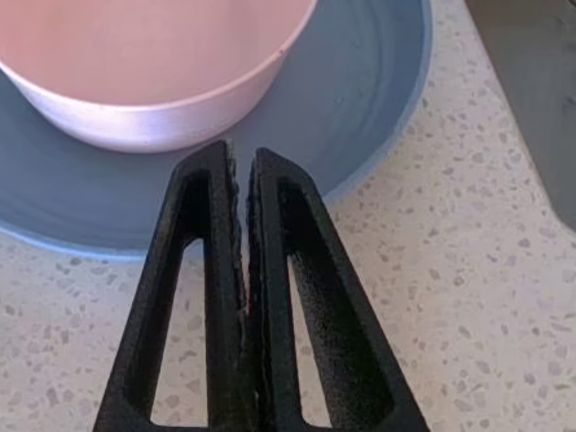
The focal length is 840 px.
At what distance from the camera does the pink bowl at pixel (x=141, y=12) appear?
Approximately 0.294 m.
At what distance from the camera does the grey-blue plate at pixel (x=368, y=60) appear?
Approximately 0.295 m.
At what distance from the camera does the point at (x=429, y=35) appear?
Approximately 0.289 m.
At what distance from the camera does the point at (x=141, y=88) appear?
Approximately 0.282 m.
